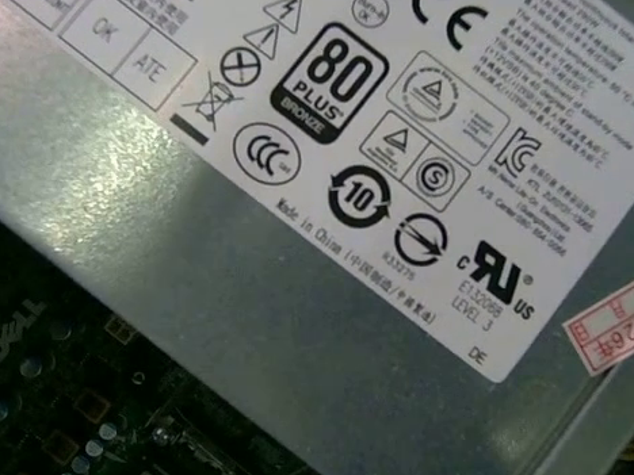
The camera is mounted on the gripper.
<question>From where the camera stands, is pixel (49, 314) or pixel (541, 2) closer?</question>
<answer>pixel (541, 2)</answer>
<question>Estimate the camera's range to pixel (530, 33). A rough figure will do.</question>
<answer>6 cm</answer>
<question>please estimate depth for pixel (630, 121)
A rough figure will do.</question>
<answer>6 cm</answer>
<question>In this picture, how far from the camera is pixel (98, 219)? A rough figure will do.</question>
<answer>6 cm</answer>
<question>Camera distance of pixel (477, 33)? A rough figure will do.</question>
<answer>6 cm</answer>
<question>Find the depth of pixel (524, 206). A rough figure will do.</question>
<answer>6 cm</answer>
